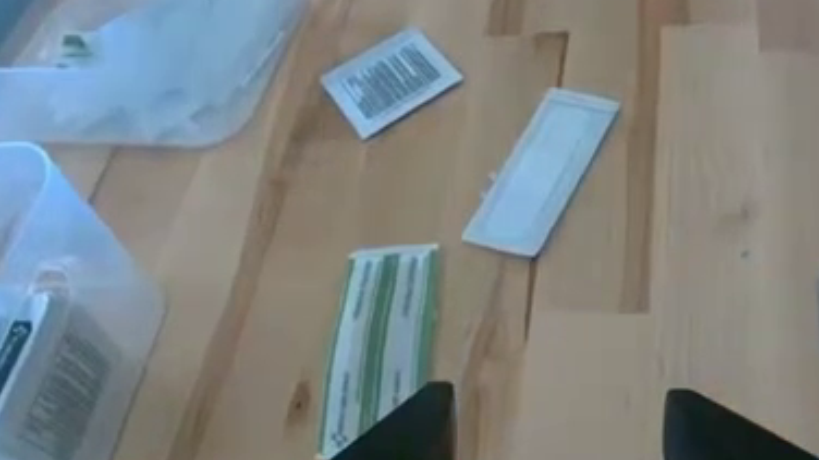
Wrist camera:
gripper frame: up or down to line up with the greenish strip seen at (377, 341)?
Down.
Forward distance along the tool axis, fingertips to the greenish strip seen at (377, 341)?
About 0.153 metres.
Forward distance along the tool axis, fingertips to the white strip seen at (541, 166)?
About 0.206 metres.
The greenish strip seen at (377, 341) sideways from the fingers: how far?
Left: 0.059 metres.
